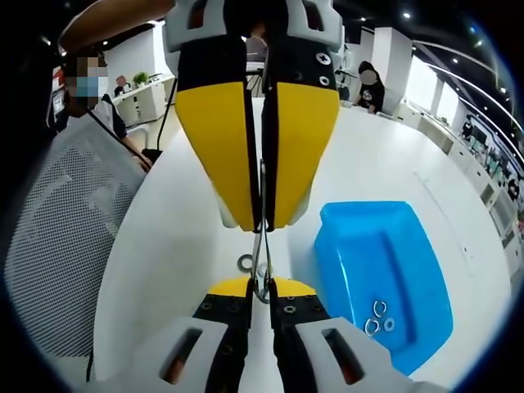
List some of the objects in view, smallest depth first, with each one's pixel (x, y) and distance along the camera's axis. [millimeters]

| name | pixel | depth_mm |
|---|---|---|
| metal ring | [322, 79] | 44 |
| green potted plant | [141, 79] | 2119 |
| white cabinet | [146, 104] | 2275 |

